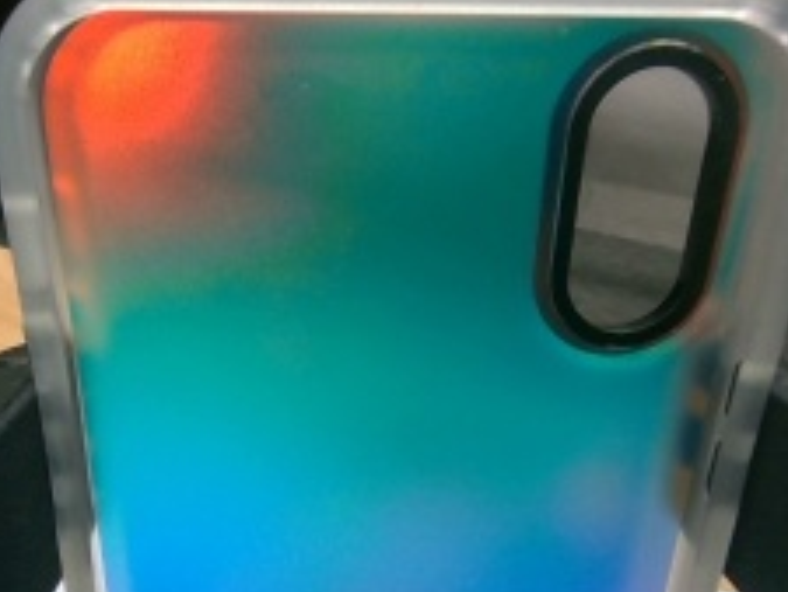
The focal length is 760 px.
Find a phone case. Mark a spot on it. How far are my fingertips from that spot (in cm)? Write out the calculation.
Where the fingertips would meet: at (384, 454), depth ≈ 11.2 cm
Phone case: at (404, 471), depth ≈ 9.1 cm
Ahead = object depth - fingertip depth = 9.1 - 11.2 = -2.1 cm
Right of the fingertips ≈ 0.1 cm
Down from the fingertips ≈ 0.1 cm
Distance = √(ahead² + right² + down²) = √((-2.1)² + 0.1² + 0.1²) = 2.1 cm
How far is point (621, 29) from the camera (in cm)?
7.3
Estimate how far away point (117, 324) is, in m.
0.085
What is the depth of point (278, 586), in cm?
9.8
